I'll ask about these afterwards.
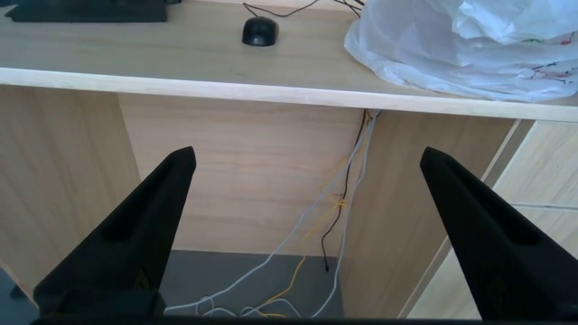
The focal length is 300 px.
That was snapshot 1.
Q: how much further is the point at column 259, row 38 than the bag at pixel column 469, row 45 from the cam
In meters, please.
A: Something like 0.155 meters.
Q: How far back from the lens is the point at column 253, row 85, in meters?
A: It's roughly 0.300 meters from the lens.
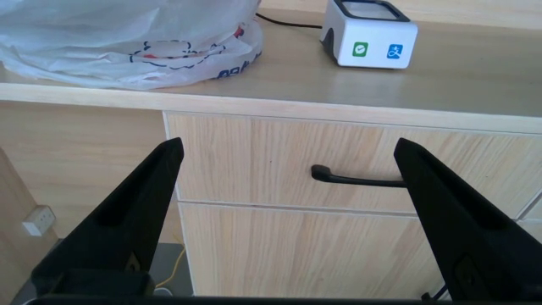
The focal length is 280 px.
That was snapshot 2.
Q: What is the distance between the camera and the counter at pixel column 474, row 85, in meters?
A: Somewhere near 0.322 meters.
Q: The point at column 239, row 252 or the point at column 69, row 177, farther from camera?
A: Looks like the point at column 69, row 177.
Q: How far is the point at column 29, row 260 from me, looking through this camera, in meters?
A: Approximately 1.026 meters.
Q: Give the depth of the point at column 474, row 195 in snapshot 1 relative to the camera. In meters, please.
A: Estimated at 0.099 meters.
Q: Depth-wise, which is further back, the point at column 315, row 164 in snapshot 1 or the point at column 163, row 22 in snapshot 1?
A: I think the point at column 315, row 164 in snapshot 1.
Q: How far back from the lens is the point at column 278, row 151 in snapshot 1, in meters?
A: It's about 0.906 meters away.
